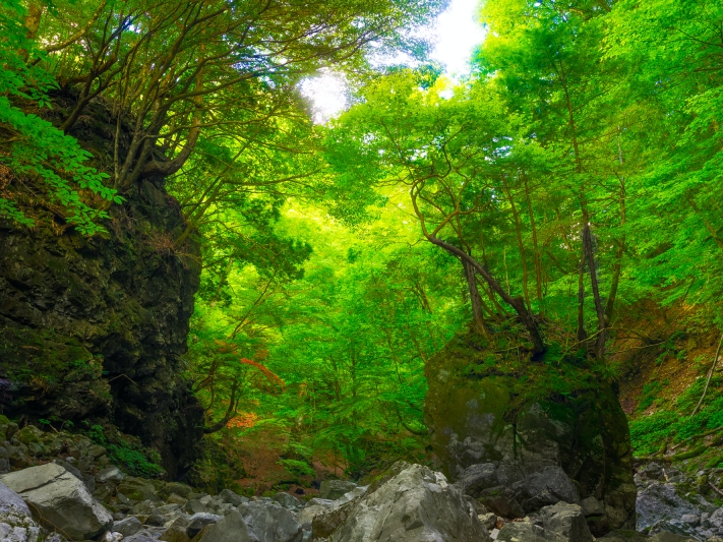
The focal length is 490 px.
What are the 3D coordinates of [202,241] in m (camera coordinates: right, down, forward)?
(-3.75, -0.70, 11.62)

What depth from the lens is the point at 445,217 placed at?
32.7 ft

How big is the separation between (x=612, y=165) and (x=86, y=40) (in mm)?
9225

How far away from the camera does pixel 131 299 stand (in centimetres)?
874

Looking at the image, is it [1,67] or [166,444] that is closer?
[1,67]

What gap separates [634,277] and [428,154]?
509cm

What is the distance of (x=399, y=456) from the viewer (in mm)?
13036

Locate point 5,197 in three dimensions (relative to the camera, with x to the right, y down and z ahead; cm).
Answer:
(-437, -90, 606)

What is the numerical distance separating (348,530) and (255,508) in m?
1.82

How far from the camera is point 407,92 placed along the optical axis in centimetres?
829

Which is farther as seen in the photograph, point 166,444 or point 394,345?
point 394,345

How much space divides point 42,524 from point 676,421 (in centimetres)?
1452

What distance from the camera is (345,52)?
888 cm

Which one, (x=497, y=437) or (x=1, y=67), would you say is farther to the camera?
(x=497, y=437)

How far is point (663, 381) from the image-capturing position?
51.5 feet

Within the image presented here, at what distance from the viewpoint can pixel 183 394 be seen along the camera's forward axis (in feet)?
34.5

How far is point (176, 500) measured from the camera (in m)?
6.29

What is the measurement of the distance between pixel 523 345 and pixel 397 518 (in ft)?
24.2

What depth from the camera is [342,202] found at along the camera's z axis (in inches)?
428

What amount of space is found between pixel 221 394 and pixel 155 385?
424 cm

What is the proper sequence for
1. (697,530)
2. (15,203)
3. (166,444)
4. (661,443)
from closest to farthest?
(15,203) < (697,530) < (166,444) < (661,443)

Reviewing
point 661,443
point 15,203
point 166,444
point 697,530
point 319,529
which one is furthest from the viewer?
point 661,443

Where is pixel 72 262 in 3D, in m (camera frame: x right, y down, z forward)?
(-4.29, -0.12, 7.32)
